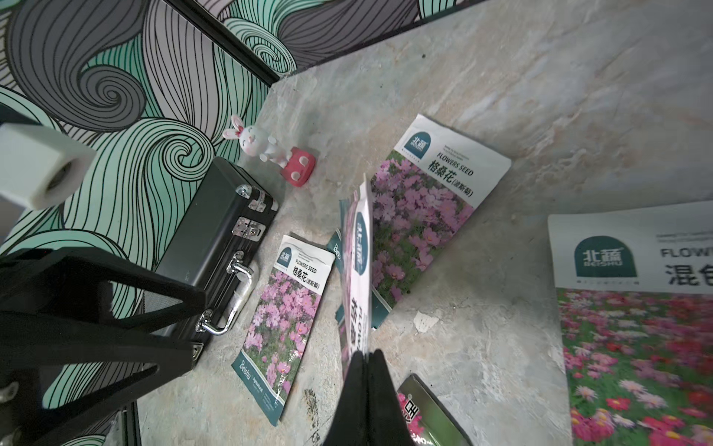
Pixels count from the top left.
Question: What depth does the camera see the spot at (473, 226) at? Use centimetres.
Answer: 19.7 cm

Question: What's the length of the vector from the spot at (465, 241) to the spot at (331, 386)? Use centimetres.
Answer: 16.6 cm

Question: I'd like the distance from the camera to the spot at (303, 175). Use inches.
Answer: 14.2 in

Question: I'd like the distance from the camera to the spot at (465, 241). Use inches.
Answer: 7.7 in

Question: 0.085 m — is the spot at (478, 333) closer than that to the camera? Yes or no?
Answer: no

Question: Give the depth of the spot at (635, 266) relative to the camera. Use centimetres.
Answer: 13.6 cm

